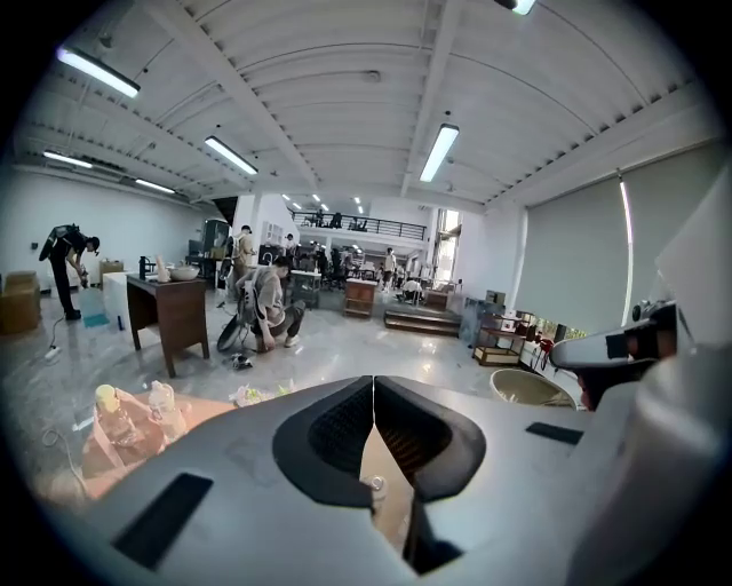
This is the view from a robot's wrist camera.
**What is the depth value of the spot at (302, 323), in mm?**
2617 mm

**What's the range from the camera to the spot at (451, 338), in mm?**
2861 mm

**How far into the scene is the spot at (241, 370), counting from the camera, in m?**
1.224 m

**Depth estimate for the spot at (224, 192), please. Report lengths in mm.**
3135 mm

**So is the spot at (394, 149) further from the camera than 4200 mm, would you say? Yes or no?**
No

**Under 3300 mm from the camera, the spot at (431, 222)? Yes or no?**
No

